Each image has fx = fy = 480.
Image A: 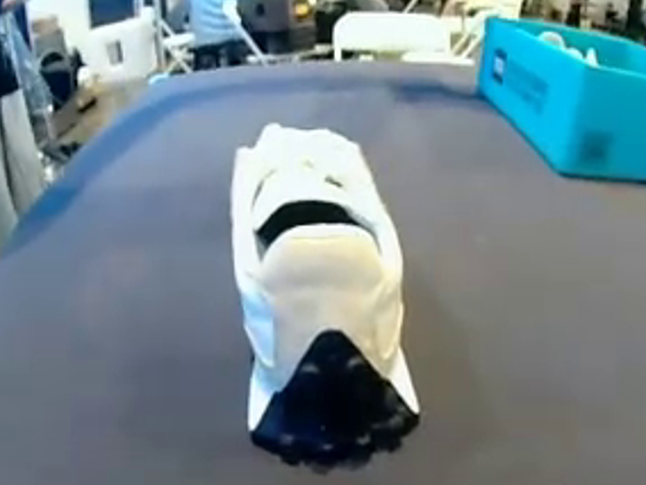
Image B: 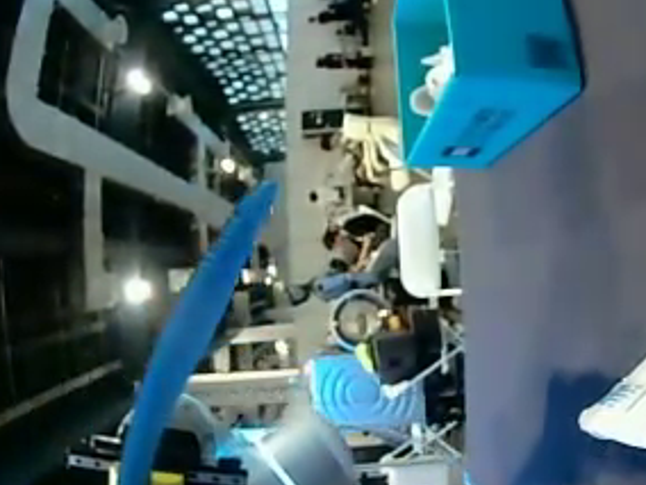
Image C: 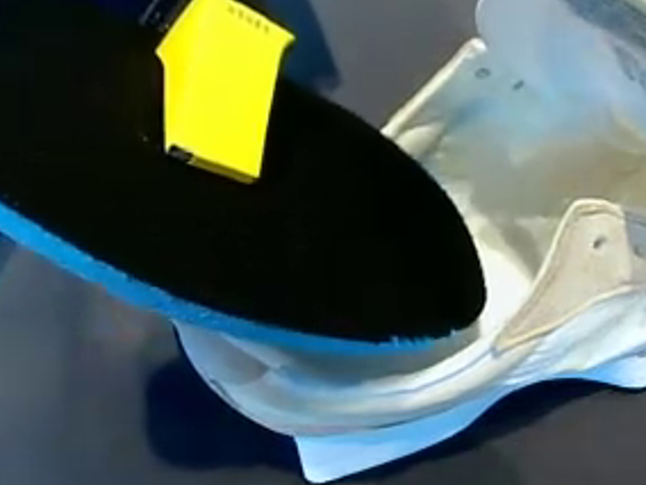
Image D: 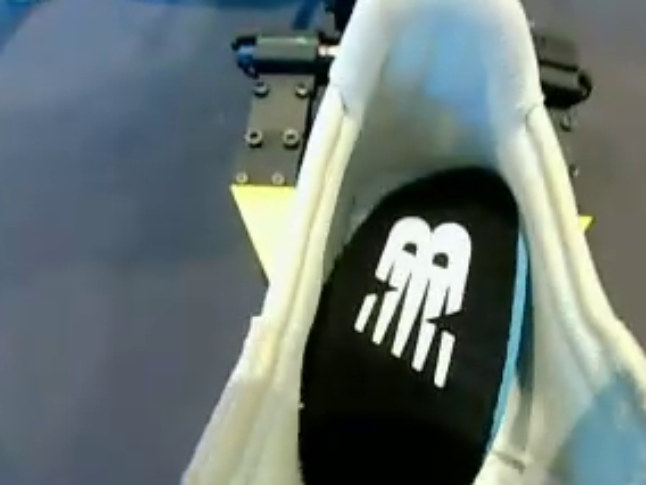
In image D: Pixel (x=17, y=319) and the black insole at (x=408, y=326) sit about 0.191 m from each other.
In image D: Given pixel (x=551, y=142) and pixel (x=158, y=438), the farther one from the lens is pixel (x=158, y=438).
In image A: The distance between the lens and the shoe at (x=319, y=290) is 0.192 m.
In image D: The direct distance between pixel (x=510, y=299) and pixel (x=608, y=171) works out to 0.155 m.
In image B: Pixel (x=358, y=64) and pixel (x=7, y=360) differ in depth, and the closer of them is pixel (x=7, y=360).
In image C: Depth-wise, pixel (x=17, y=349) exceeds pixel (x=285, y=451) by 0.079 m.
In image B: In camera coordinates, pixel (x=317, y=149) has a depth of 7.628 m.
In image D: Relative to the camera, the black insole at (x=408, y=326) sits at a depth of 0.107 m.
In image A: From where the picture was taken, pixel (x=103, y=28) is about 4.269 m away.
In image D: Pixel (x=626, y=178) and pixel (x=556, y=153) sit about 0.144 m from each other.
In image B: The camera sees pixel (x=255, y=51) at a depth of 7.805 m.
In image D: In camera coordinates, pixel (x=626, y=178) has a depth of 0.210 m.
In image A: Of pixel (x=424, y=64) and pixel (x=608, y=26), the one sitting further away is pixel (x=608, y=26).
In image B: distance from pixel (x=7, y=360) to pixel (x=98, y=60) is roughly 4.160 m
